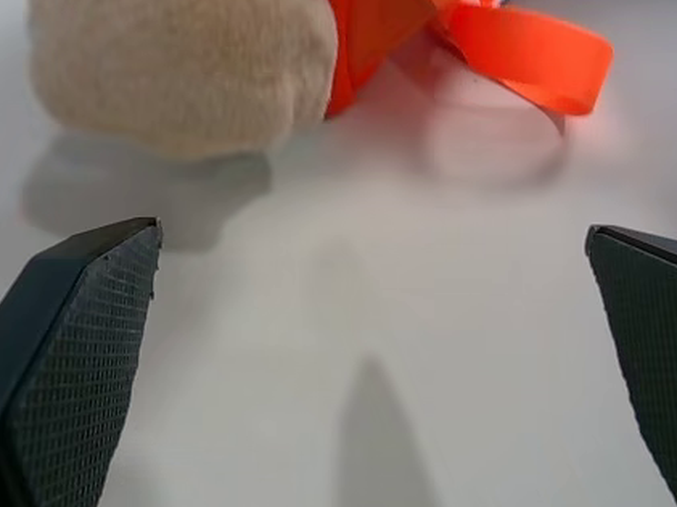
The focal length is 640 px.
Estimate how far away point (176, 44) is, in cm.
14.7
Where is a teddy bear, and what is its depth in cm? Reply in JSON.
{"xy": [182, 20], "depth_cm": 14.4}
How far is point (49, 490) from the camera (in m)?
0.064
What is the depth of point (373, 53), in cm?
21.5
